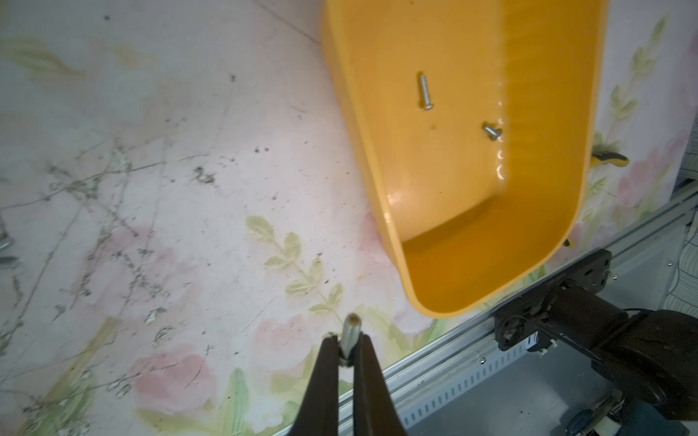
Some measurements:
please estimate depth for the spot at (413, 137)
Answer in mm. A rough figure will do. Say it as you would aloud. two hundred two millimetres
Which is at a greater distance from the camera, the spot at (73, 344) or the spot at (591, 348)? the spot at (591, 348)
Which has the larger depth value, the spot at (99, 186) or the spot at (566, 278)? the spot at (566, 278)
